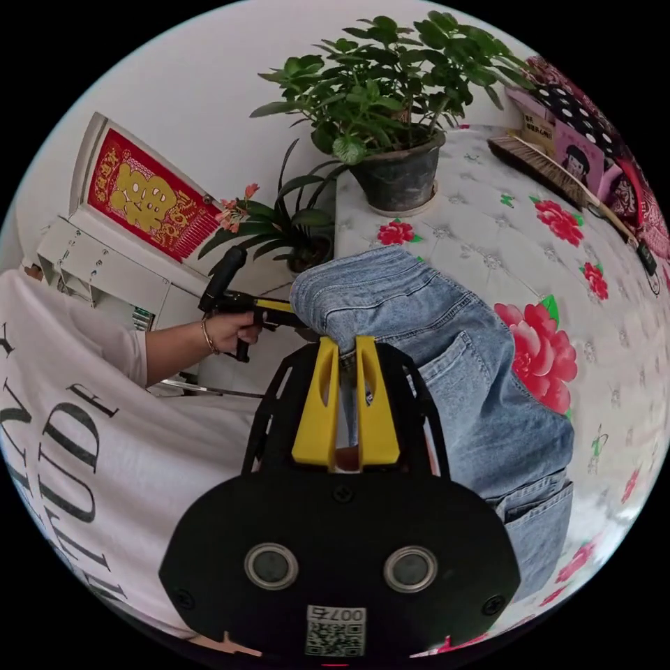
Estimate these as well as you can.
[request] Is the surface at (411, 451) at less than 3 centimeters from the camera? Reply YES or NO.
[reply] NO
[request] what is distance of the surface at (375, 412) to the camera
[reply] 7.3 centimeters
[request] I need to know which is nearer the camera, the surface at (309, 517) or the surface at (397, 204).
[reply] the surface at (309, 517)
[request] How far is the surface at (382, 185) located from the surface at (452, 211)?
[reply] 25.4 centimeters
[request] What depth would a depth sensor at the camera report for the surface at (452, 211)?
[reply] 49.0 centimeters
